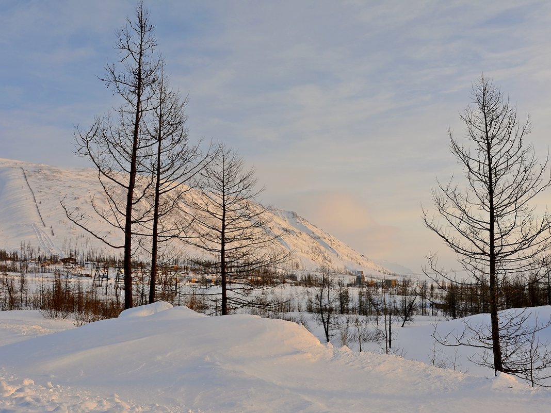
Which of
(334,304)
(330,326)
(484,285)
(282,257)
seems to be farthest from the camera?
(334,304)

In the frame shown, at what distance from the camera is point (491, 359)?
2640 centimetres

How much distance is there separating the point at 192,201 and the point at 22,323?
26.5 feet

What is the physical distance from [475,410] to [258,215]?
46.4 feet

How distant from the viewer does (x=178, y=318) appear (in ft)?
24.6

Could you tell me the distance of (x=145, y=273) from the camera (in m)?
21.8

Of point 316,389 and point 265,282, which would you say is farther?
point 265,282

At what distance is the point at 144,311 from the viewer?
876 cm

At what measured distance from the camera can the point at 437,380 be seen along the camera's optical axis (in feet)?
18.3

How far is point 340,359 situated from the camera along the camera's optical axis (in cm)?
634

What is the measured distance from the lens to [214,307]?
18.6 m

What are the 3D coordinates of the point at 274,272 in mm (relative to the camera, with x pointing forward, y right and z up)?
(23205, -50, -3639)

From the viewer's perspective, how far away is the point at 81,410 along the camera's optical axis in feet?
12.7

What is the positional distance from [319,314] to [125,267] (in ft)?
176

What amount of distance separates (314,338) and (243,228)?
1105 cm

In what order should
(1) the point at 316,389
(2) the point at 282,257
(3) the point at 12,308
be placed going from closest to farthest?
(1) the point at 316,389
(2) the point at 282,257
(3) the point at 12,308

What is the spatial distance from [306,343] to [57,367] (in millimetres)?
3652

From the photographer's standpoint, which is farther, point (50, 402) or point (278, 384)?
point (278, 384)

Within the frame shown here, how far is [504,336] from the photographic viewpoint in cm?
1189

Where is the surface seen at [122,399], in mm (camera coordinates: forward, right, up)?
(4509, -1652, -2077)

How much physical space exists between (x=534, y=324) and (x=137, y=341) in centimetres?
3107

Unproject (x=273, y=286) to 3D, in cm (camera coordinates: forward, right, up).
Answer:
(1945, -11, -372)

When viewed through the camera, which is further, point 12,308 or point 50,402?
point 12,308
